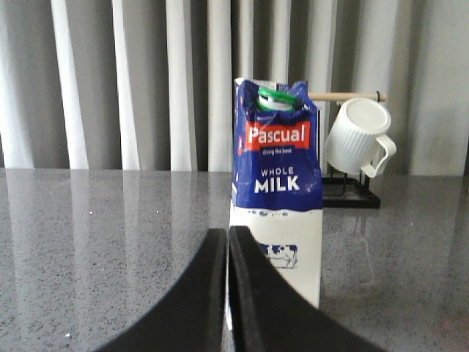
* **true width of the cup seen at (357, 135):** 0.100 m
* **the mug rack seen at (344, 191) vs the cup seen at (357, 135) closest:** the cup
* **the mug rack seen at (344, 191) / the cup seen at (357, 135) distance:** 0.142 m
